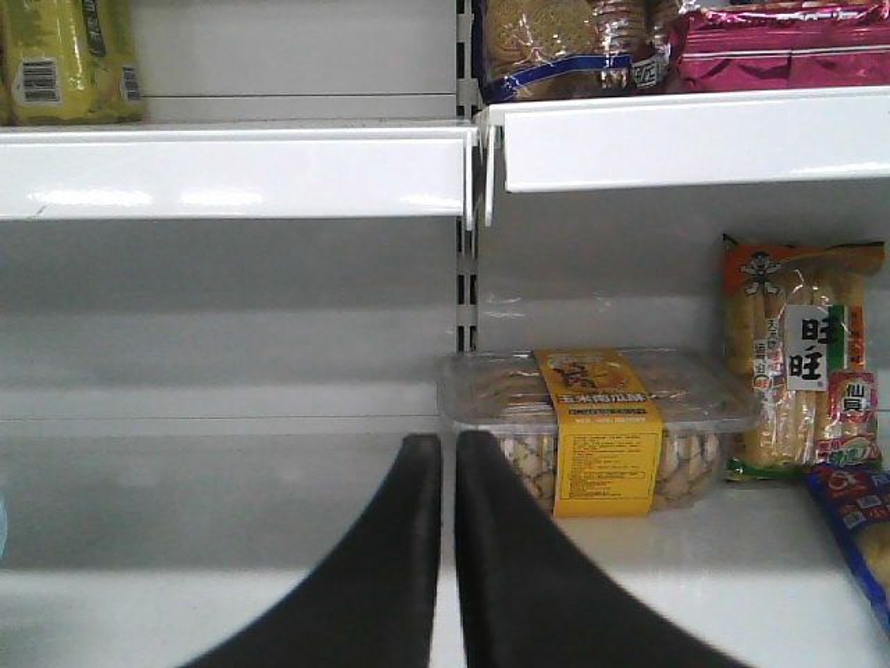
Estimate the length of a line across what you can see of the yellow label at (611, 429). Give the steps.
Actual size ~ 7.3 cm
Endpoints: (558, 436), (662, 423)
Size in pixels = sqrt((662 - 558)**2 + (436 - 423)**2) = 105 px
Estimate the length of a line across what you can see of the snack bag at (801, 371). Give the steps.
Actual size ~ 18.7 cm
Endpoints: (799, 473), (804, 247)
Size in pixels = sqrt((804 - 799)**2 + (473 - 247)**2) = 226 px
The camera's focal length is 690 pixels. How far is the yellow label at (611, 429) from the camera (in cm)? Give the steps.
Depth = focal length * actual size / size in pixels = 690 * 7.3 / 105 = 48.0 cm
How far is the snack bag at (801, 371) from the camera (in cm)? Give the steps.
Depth = focal length * actual size / size in pixels = 690 * 18.7 / 226 = 57.1 cm
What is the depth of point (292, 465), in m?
0.619
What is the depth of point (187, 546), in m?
0.511
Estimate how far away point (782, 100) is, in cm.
23.9
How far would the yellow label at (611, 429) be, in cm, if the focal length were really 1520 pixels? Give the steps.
Depth = focal length * actual size / size in pixels = 1520 * 7.3 / 105 = 105.7 cm
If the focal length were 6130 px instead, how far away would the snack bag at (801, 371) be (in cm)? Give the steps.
Depth = focal length * actual size / size in pixels = 6130 * 18.7 / 226 = 507.2 cm
